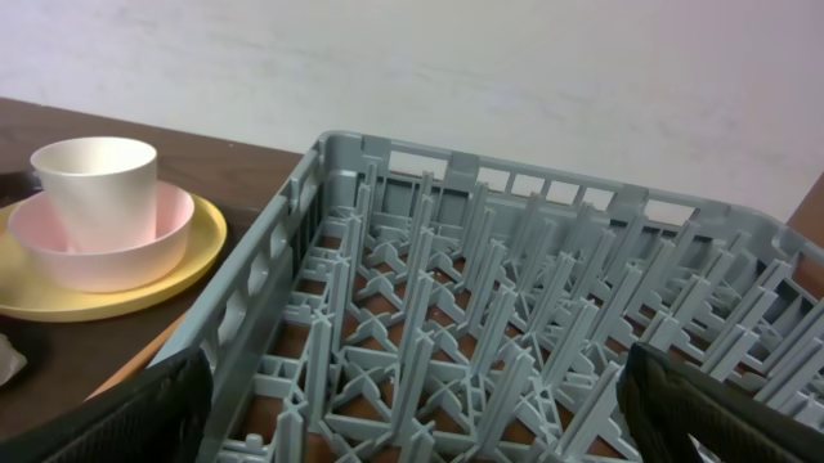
Input: Gripper needs to go left or right to reach the yellow plate near (39, 301)?
Output: The yellow plate near (39, 301) lies to the gripper's left.
Input: Checking alignment with the cup near (90, 188): does the arm go left or right?
Output: Relative to the gripper, the cup near (90, 188) is on the left.
Input: How far in front of the end effector tip, along its axis, is the cup near (90, 188), in inches?
Output: Depth-wise, along the approach, the cup near (90, 188) lies in front of the fingers by 7.8 inches.
Input: Looking down the gripper's axis, how far ahead of the tips is the yellow plate near (39, 301), in inches?
Output: To be level with the yellow plate near (39, 301), the gripper must still advance 6.8 inches.
